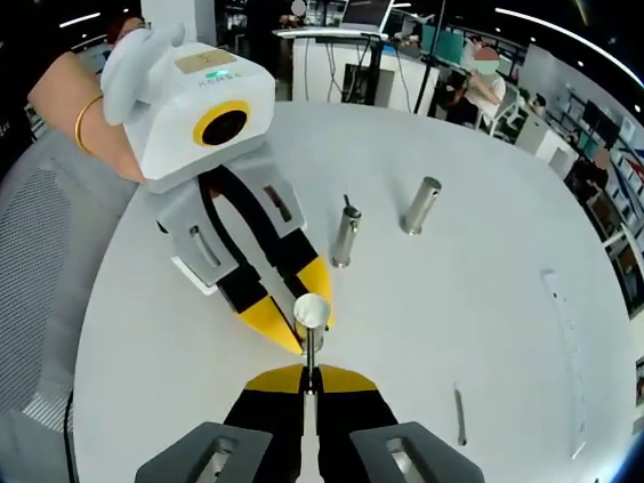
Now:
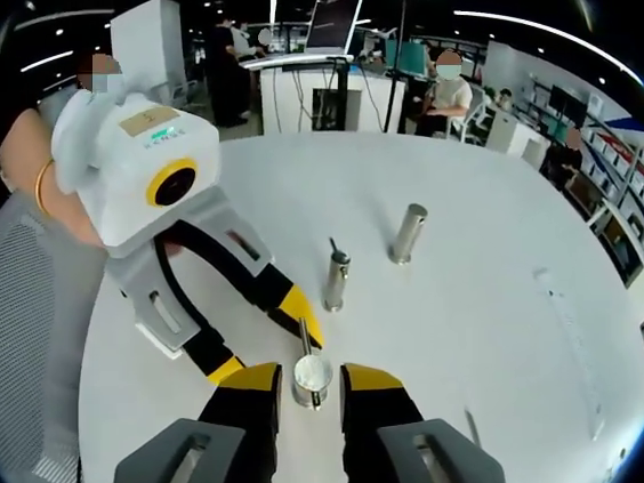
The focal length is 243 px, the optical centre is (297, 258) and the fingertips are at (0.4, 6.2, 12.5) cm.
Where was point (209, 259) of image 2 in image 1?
[242, 211]
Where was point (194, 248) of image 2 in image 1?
[230, 197]
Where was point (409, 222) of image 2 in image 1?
[423, 193]
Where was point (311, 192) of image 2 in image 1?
[333, 157]
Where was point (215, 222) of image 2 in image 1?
[254, 174]
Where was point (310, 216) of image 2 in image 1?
[329, 178]
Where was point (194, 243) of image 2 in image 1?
[231, 192]
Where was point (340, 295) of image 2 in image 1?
[348, 252]
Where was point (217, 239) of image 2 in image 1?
[253, 192]
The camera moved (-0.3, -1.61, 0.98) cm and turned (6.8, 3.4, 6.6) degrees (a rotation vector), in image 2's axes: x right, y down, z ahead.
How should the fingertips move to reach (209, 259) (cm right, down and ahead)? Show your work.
Same point in image 1: (242, 211)
Lens distortion: too large to triangulate
Depth ~ 14.9 cm
Right of the camera ~ -5.7 cm
Down from the camera ~ 0.1 cm
Offset = (right, down, depth) - fingertips = (-5.7, 0.1, 14.9) - (0.4, 6.2, 12.5) = (-6.1, -6.1, 2.4) cm
Would the fingertips close on that exact spot? no
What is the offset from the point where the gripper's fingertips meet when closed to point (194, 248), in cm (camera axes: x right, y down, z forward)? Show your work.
Same point in image 1: (230, 197)
Lens distortion: too large to triangulate
Depth ~ 14.4 cm
Right of the camera ~ -6.5 cm
Down from the camera ~ -0.7 cm
Offset = (right, down, depth) - fingertips = (-6.5, -0.7, 14.4) - (0.4, 6.2, 12.5) = (-6.9, -6.9, 1.9) cm
Would the fingertips close on that exact spot? no
